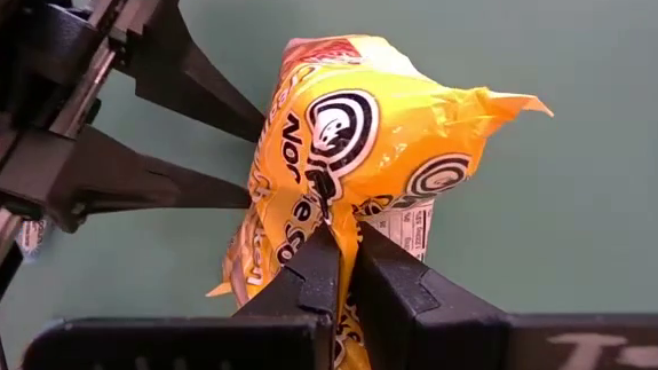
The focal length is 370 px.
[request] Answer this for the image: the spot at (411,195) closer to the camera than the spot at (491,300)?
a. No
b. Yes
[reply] b
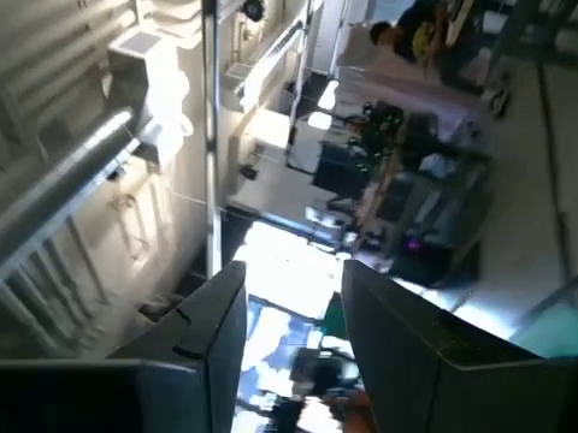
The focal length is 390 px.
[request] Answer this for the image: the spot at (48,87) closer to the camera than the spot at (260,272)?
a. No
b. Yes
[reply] b
